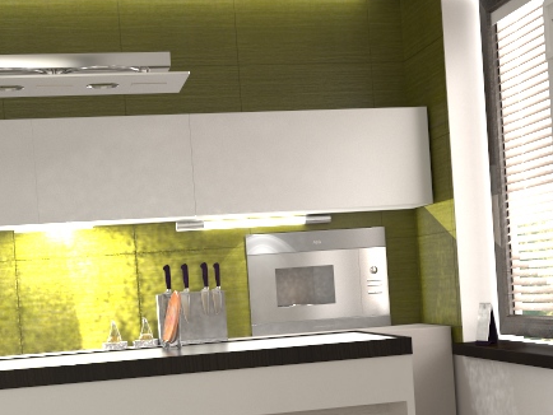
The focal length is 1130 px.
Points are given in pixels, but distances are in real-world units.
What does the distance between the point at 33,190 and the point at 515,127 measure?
1.99 meters

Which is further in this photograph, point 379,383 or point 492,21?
point 492,21

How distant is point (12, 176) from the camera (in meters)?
4.70

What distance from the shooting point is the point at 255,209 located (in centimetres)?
488

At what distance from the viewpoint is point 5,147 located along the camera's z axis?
4.71 m

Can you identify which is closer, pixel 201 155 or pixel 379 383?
pixel 379 383

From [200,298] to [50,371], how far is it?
1.80 metres

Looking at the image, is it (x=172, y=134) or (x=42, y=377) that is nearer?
(x=42, y=377)

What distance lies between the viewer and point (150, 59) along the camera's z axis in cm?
363

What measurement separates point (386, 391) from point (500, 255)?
151 centimetres

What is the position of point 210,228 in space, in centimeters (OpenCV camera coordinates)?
(-29, 10, 514)

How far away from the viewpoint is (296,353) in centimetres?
335

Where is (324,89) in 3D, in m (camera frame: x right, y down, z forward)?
(0.22, -0.54, 5.32)

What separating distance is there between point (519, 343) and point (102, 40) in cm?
227

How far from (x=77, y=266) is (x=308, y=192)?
108cm

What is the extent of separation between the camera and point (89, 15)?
16.9ft

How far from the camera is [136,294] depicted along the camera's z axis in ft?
16.7

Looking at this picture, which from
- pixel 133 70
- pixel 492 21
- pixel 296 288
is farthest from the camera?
pixel 296 288

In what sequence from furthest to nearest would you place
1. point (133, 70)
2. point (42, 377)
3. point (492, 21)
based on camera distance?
point (492, 21) > point (133, 70) > point (42, 377)

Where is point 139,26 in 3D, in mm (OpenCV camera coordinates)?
(-608, -804, 5184)

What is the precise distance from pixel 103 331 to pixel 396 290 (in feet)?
4.50

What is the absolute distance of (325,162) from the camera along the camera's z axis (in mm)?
4953

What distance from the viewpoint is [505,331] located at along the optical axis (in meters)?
4.71
